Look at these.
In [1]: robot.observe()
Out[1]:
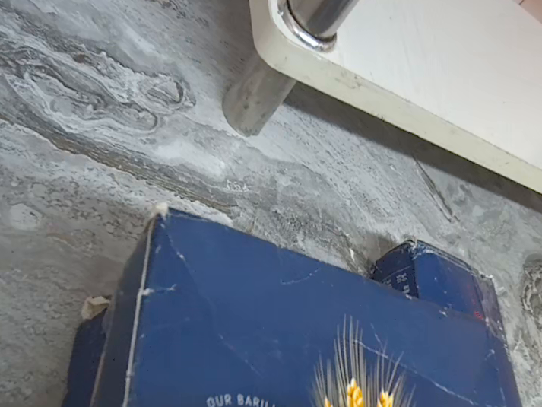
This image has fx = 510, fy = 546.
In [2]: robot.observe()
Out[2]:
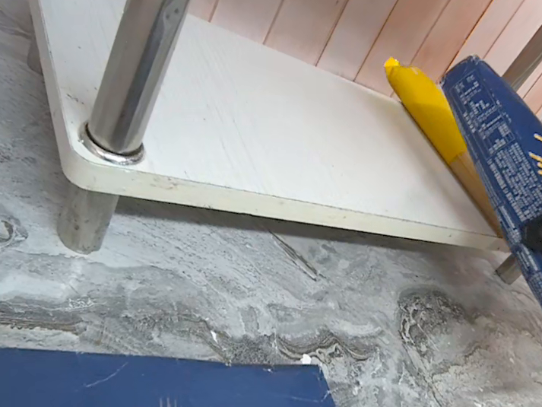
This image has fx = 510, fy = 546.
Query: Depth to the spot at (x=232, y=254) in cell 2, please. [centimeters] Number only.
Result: 36.0
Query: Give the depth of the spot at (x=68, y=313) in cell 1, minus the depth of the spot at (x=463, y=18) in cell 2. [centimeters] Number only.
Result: -52.1
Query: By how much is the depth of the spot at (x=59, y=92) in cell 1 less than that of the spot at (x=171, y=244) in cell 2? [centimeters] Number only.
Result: 10.2
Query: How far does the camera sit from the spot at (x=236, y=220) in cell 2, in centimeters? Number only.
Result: 38.9
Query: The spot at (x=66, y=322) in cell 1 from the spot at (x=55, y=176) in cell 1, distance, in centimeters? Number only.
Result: 5.7
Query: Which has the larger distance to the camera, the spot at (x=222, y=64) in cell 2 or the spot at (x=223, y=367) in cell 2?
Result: spot at (x=222, y=64) in cell 2
